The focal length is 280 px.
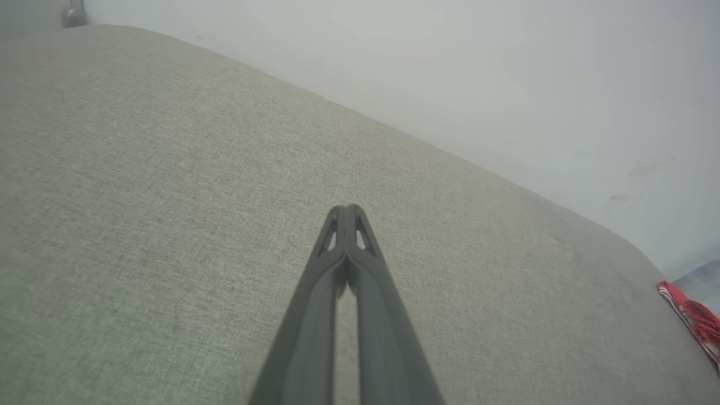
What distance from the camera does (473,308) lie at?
0.24 meters

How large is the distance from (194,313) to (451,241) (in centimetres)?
23.2

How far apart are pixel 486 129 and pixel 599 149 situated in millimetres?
289

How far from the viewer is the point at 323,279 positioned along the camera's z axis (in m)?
0.07

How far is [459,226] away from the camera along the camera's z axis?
30.8 cm

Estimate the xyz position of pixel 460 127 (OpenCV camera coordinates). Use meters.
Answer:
(0.244, -0.161, 0.670)

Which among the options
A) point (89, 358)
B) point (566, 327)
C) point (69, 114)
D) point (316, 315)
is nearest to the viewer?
point (316, 315)

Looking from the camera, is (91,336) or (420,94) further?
(420,94)

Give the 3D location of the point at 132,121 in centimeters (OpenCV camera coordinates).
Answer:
(-20.0, -6.3, 23.3)

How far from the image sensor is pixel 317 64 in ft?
2.03

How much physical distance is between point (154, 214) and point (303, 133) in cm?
18.1

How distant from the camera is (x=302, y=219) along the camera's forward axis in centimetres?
23.0

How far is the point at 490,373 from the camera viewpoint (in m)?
0.20

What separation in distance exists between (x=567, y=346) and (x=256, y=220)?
30.5cm

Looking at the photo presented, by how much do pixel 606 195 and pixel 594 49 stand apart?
16.46 inches

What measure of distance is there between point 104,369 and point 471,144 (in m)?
0.73

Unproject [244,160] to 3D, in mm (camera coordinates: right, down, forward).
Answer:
(-107, -31, 252)

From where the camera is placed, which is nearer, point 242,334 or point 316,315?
point 316,315

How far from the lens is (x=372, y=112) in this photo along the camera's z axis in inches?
26.45

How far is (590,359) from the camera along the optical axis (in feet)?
0.83

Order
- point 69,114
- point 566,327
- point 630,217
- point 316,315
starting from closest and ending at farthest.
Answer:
point 316,315
point 69,114
point 566,327
point 630,217

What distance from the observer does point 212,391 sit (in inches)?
5.48

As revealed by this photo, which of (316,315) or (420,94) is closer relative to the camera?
(316,315)
